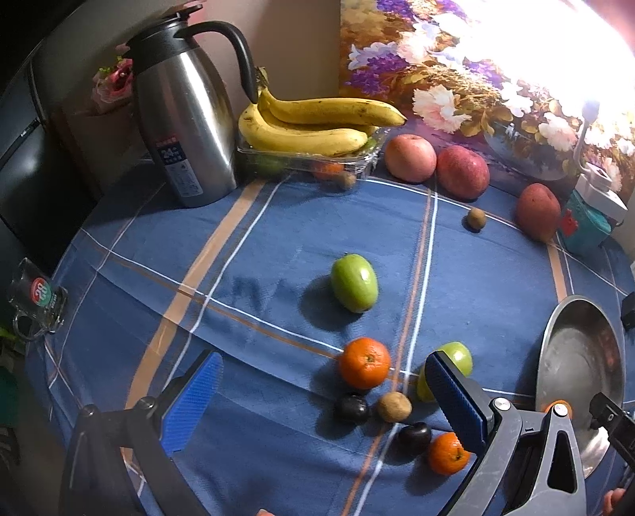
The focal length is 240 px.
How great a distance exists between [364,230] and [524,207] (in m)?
0.23

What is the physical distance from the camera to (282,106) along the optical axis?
0.26 m

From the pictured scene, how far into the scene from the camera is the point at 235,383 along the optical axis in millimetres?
184

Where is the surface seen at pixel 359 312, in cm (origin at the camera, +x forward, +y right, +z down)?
(20.1, 3.2, 2.8)

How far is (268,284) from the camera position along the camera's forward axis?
0.23 m

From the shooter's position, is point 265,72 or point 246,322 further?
point 265,72

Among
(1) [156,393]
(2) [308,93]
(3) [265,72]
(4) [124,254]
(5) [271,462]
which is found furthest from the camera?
(2) [308,93]

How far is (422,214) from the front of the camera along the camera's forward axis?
10.45 inches

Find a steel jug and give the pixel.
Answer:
(187, 119)

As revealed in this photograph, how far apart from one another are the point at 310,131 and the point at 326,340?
0.24m

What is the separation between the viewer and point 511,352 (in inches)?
6.98

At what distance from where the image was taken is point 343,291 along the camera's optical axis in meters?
0.20

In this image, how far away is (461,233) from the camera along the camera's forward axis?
0.817 ft

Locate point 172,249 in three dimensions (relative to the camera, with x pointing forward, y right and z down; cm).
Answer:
(26.2, -18.6, -3.7)

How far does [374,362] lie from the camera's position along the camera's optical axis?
16.1 centimetres

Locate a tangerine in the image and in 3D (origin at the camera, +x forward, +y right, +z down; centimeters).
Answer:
[364, 362], at (16.2, 3.0, 5.8)

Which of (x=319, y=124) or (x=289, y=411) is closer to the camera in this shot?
(x=289, y=411)

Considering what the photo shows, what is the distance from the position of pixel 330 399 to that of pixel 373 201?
221mm

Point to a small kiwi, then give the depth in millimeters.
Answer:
(475, 218), 241 millimeters

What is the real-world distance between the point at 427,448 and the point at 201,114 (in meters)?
0.40
